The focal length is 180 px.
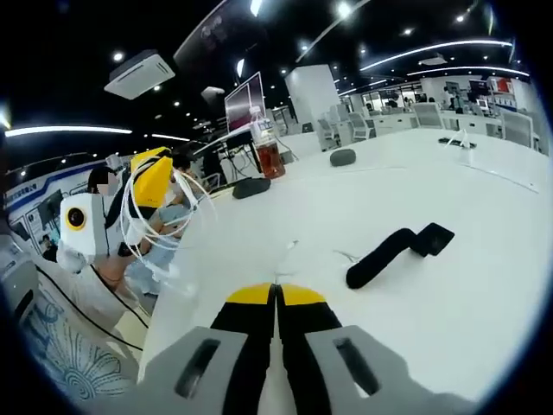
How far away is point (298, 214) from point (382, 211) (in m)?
0.123

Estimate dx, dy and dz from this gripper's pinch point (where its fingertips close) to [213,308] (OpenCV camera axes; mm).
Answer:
(-69, 42, 19)

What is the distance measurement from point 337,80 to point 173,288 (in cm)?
598.9

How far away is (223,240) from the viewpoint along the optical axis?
0.881ft

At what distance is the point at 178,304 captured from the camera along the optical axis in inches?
6.17

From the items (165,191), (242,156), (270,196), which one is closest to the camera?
(165,191)

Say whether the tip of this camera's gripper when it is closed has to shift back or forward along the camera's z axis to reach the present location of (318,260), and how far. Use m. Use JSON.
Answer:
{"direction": "forward", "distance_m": 0.042}

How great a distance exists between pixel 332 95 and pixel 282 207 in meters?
4.856

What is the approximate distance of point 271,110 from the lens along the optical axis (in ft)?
16.256

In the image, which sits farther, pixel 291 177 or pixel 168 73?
pixel 168 73

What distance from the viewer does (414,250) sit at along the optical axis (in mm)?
127

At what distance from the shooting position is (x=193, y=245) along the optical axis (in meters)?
0.282

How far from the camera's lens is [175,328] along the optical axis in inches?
4.92

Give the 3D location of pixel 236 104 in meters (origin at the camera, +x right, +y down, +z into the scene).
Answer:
(-0.204, -0.532, 0.837)

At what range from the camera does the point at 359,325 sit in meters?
0.094

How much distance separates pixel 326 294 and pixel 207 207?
41.3cm

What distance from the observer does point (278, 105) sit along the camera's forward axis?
4857 millimetres

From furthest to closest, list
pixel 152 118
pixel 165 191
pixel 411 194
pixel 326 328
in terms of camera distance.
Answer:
pixel 152 118
pixel 411 194
pixel 165 191
pixel 326 328

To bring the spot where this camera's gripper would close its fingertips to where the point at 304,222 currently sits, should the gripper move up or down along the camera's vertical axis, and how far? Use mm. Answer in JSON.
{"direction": "up", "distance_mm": 32}

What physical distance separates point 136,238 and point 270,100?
5646 mm

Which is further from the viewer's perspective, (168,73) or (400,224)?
(168,73)

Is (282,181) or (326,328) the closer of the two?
(326,328)

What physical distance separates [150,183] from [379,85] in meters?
6.176

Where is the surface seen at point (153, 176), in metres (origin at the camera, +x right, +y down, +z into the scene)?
(-0.095, -0.023, 0.118)

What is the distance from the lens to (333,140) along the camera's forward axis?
13.010 ft

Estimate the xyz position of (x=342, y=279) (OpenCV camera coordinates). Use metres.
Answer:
(0.057, 0.062, 0.138)

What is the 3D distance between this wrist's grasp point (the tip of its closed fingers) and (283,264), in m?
0.055
